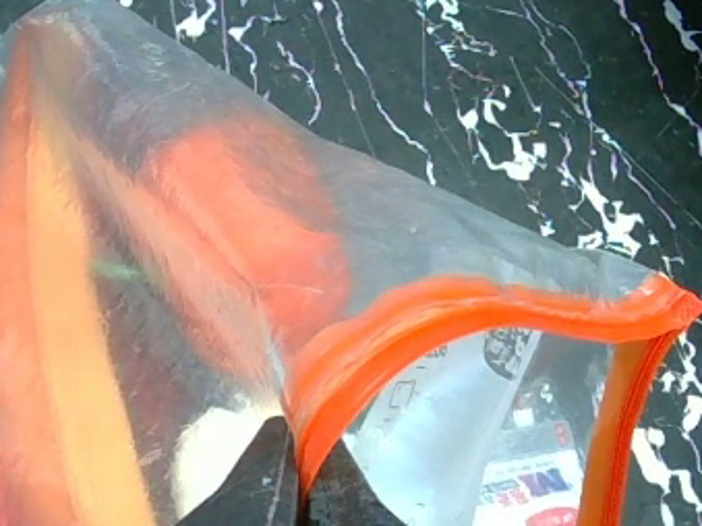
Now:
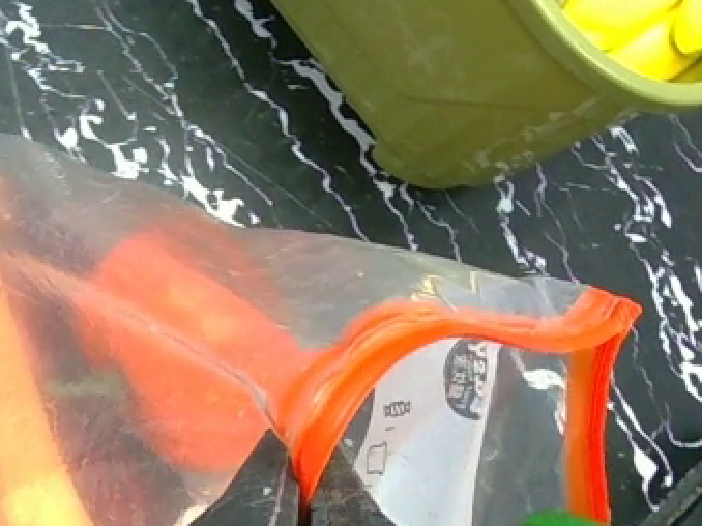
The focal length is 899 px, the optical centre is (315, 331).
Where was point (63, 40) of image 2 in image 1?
[479, 21]
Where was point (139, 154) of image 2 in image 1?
[539, 148]
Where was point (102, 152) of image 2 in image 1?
[501, 140]
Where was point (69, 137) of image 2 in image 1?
[470, 118]
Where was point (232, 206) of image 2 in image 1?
[631, 221]
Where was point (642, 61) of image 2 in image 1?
out of view
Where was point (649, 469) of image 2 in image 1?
out of view
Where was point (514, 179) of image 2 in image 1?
out of view
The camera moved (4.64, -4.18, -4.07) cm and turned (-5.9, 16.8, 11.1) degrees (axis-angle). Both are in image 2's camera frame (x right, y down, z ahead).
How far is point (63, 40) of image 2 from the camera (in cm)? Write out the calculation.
Same point in image 1: (479, 21)
Lens distortion: small
Without the rotation = (479, 21) rotated by (5.9, -16.8, -11.1) degrees = (141, -88)
Shift in y = -88 - 40 = -128 px
Pixels from centre = -88 - 331 = -419 px
Depth = (focal length * move down - pixels from centre * move ahead) / shift = (899 * (-4.18) - (-419) * (-4.07)) / (-128) = (-3757.82 - 1705.33) / (-128) = -5463.15 / (-128) = 42.7 cm
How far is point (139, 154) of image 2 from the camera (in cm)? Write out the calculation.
Same point in image 1: (539, 148)
Lens distortion: small
Without the rotation = (539, 148) rotated by (5.9, -16.8, -11.1) degrees = (226, 40)
Shift in y = 40 - 154 = -114 px
Pixels from centre = 40 - 331 = -291 px
Depth = (focal length * move down - pixels from centre * move ahead) / shift = (899 * (-4.18) - (-291) * (-4.07)) / (-114) = (-3757.82 - 1184.37) / (-114) = -4942.19 / (-114) = 43.4 cm
